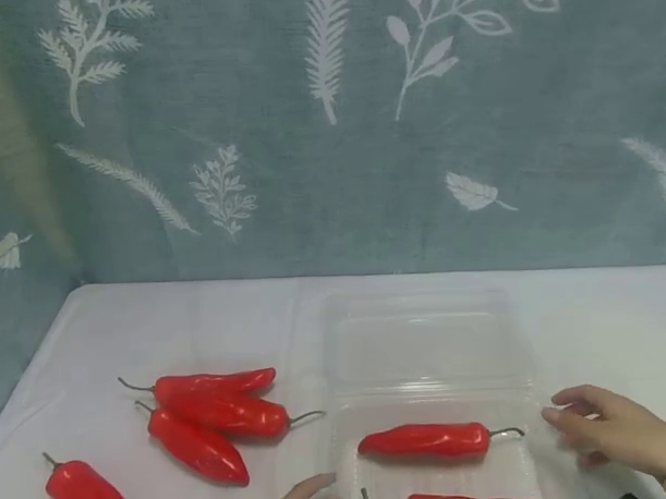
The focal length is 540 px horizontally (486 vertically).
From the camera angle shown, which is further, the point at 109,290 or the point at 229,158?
the point at 109,290

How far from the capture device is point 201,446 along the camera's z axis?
1.712 ft

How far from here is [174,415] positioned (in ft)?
1.784

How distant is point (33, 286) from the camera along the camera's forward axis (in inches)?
26.03

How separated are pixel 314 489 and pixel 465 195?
1.310 ft

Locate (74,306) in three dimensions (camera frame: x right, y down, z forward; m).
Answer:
(-0.335, 0.084, 0.726)

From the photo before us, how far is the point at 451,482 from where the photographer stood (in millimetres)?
503

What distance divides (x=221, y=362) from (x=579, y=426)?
0.380 m

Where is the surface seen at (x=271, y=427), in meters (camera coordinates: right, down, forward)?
(-0.061, 0.198, 0.537)

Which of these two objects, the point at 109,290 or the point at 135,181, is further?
the point at 109,290

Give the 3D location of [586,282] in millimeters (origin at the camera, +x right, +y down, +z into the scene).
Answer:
(336, 48, 690)

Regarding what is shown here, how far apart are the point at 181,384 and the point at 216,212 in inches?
9.06

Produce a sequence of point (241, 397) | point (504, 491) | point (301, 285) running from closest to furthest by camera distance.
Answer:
point (504, 491) → point (241, 397) → point (301, 285)

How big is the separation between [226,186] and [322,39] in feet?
0.722

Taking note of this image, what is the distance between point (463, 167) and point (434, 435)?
0.331 meters

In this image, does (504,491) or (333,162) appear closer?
(504,491)

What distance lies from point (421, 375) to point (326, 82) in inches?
13.87

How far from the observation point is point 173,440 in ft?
1.746

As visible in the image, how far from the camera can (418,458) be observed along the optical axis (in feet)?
1.689

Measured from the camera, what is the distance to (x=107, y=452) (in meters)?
0.538

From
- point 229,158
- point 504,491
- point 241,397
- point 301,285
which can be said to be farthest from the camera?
point 301,285

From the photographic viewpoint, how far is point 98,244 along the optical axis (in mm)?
727

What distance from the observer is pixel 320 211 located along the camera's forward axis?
66.7cm
